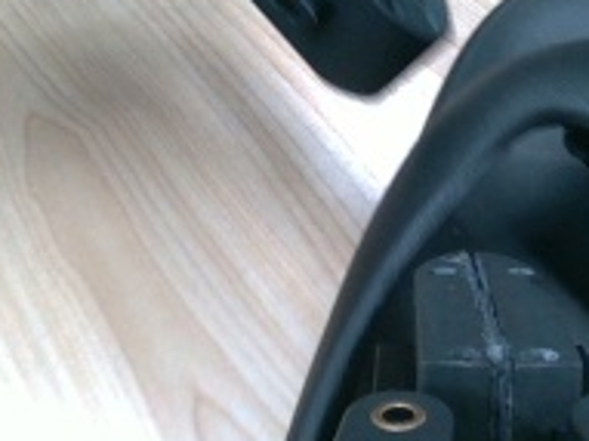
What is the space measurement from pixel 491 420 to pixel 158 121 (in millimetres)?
180

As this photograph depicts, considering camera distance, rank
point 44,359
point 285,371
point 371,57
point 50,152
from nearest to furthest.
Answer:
point 371,57, point 285,371, point 44,359, point 50,152

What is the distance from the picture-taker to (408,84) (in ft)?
0.680

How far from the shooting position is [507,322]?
0.082 m

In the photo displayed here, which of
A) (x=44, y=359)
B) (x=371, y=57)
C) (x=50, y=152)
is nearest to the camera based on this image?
(x=371, y=57)

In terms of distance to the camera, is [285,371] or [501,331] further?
[285,371]

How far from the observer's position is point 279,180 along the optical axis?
205 mm

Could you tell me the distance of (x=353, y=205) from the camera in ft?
0.633

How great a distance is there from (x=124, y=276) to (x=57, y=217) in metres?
0.036

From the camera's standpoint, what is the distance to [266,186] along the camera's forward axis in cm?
20.6

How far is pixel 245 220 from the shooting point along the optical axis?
20.2cm

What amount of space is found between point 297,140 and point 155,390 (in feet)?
0.273

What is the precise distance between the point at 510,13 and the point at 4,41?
0.621ft

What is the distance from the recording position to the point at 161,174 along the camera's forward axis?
221 millimetres

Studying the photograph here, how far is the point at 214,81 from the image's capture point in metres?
0.234

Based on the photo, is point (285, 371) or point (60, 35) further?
point (60, 35)

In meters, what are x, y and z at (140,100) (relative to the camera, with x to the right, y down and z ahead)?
(-0.050, -0.040, 0.241)

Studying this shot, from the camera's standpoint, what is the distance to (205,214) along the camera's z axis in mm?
208

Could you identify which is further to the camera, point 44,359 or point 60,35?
point 60,35

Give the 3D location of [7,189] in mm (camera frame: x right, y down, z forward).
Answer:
(-91, -9, 239)

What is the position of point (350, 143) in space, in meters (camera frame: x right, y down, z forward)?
(0.017, -0.023, 0.204)

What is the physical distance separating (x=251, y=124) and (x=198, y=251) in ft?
0.148
